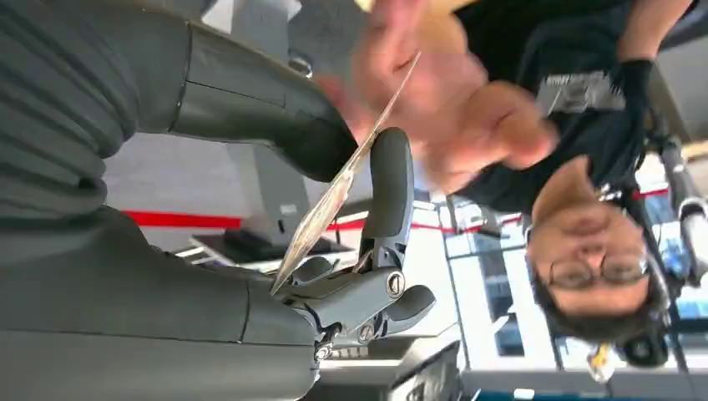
Prompt: I'm trying to tell which is farther from the camera, the spot at pixel (x=173, y=160) or the spot at pixel (x=232, y=17).
Response: the spot at pixel (x=173, y=160)

Prompt: what is distance between the spot at pixel (x=557, y=31) and the spot at pixel (x=173, y=160)
Answer in cm. A rough figure will do.
Response: around 296 centimetres

Prompt: What's the distance between the spot at pixel (x=179, y=149) and the spot at pixel (x=573, y=148), in cm? A rough figure will do.
Response: around 277 centimetres

Prompt: Depth estimate for the spot at pixel (x=253, y=251), please. Answer in cm. A rough figure will do.
Response: around 113 centimetres

Prompt: Of the spot at pixel (x=246, y=233) and the spot at pixel (x=573, y=148), which is a longer way from the camera?
Response: the spot at pixel (x=246, y=233)

Prompt: Could you work out the distance between the spot at pixel (x=246, y=233) and the spot at pixel (x=253, y=251), in cm? A rough figure will do.
Response: around 16 centimetres

